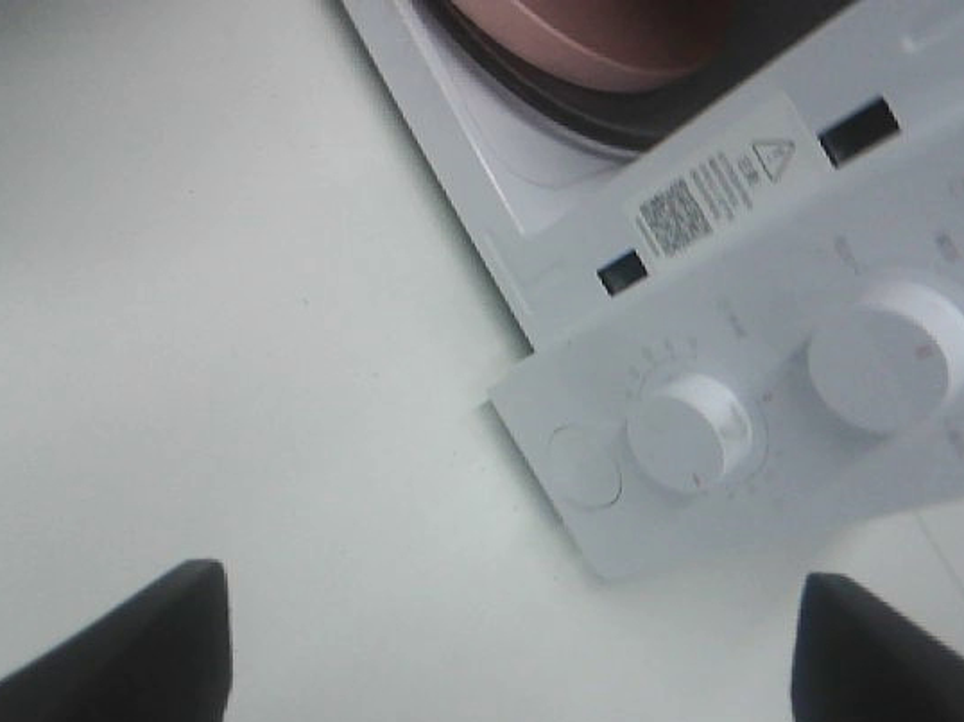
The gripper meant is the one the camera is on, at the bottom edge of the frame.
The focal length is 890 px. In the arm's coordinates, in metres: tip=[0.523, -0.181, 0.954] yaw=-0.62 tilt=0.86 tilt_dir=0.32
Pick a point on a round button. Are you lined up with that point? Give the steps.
Round button: at (690, 430)
Where the gripper would land if lowered vertically: (149, 684)
Offset right in the image ~ 0.126 m
Offset up in the image ~ 0.075 m
Image right, in the arm's axes = (cos(yaw), sin(yaw)) = (cos(-0.62), sin(-0.62)) = (0.814, -0.581)
Image up, in the arm's axes = (-sin(yaw), cos(yaw)) = (0.581, 0.814)
Move = offset right * image right + offset up * image up = 0.126 * (0.814, -0.581) + 0.075 * (0.581, 0.814) = (0.146, -0.012) m
New position = tip + move = (0.523, -0.181) + (0.146, -0.012) = (0.669, -0.193) m
Distance to move = sqrt(0.146**2 + (-0.012)**2) = 0.146 m
Lined up (within 0.02 m)? 0.146 >= 0.02, so no
